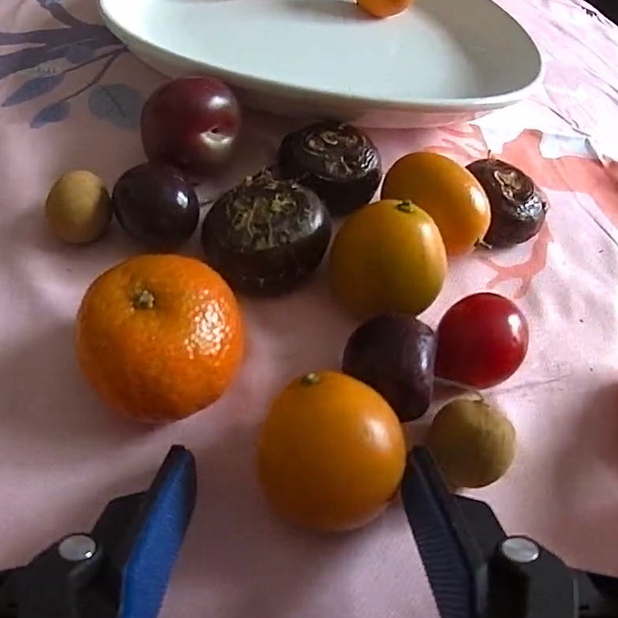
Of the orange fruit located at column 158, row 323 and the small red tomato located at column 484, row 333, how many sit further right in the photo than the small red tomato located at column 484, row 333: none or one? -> None.
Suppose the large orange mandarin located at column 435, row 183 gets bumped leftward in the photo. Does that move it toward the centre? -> Yes.
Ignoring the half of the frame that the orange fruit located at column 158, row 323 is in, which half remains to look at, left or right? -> Right.
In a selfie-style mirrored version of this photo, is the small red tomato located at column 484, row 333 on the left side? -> Yes.
